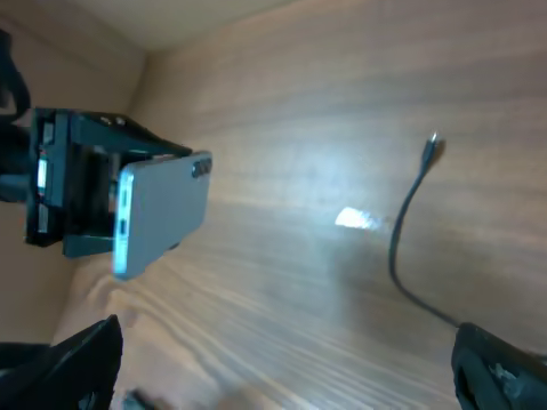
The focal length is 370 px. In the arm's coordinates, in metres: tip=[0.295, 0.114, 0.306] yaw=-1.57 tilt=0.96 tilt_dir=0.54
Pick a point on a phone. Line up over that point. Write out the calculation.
Phone: pixel (160, 210)
Where the gripper would land: (495, 342)
Error right in the picture ≈ -0.136 m
Error up in the picture ≈ 0.076 m
Picture right, in the arm's axes = (cos(yaw), sin(yaw)) = (cos(-1.57), sin(-1.57)) = (0.001, -1.000)
Picture up, in the arm's axes = (-sin(yaw), cos(yaw)) = (1.000, 0.001)
Move = error right × picture right + error up × picture up = -0.136 × (0.001, -1.000) + 0.076 × (1.000, 0.001) = (0.076, 0.136) m
New position = tip + move = (0.295, 0.114) + (0.076, 0.136) = (0.371, 0.250) m
Length of the move = √(0.076² + 0.136²) = 0.156 m
Already lined up (within 0.02 m)? 0.156 ≥ 0.02, so no
